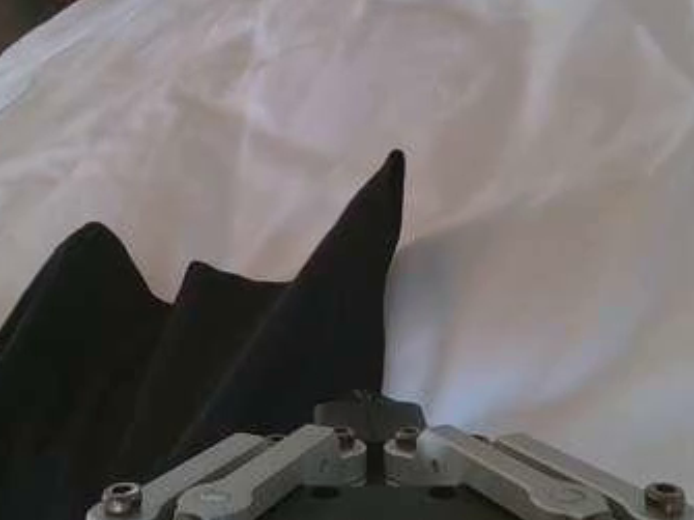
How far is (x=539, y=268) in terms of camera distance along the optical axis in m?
0.282

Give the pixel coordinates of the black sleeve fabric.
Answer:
(191,390)

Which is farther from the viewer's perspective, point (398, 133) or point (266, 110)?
point (266, 110)

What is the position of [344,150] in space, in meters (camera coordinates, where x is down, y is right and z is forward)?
(-0.063, -0.001, 0.463)

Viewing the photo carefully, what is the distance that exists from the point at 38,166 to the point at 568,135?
19.51 inches

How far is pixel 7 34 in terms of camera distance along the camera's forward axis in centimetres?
298.0

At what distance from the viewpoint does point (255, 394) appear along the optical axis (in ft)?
0.920

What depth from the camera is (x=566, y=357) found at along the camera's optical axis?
0.792ft

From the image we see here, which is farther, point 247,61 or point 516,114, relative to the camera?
point 247,61

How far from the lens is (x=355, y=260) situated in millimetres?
311

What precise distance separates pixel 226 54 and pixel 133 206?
22.0cm

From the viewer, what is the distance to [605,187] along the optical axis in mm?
297

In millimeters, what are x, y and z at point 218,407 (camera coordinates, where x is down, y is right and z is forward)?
(50, -44, 279)

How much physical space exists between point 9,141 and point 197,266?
0.540 meters

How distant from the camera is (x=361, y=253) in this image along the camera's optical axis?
0.313 meters

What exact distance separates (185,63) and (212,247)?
34.6 cm

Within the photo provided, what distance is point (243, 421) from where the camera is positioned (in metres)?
0.275

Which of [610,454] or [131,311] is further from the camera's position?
[131,311]
